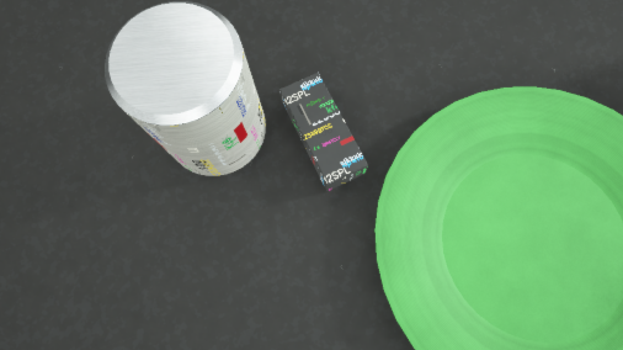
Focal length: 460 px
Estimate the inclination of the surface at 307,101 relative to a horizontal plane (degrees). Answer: 0
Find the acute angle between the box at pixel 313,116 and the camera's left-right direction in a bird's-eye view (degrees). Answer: 64
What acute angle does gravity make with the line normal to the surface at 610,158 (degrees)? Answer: 16
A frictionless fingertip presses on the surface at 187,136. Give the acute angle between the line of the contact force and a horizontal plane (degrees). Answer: 0
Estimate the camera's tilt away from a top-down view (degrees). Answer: 15
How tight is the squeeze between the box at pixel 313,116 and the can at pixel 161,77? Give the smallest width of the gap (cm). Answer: 1.6
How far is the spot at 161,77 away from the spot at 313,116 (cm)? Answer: 11.7
